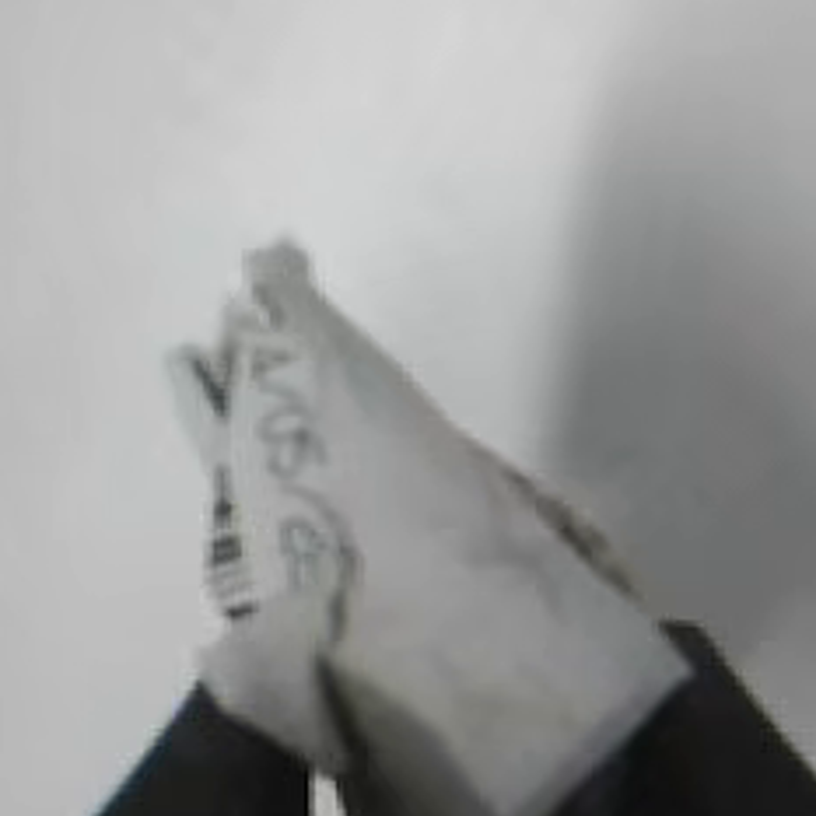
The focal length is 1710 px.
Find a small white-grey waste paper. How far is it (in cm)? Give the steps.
Pixel: (429, 639)
Edges: (299, 754), (683, 670)
Size in pixels = sqrt((683 - 299)**2 + (754 - 670)**2) = 393 px
True size ~ 2.4 cm
Distance = focal length * true size / size in pixels = 1710 * 2.4 / 393 = 10.4 cm
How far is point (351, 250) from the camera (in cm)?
16.0
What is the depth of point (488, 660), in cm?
10.1
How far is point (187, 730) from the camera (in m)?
0.102
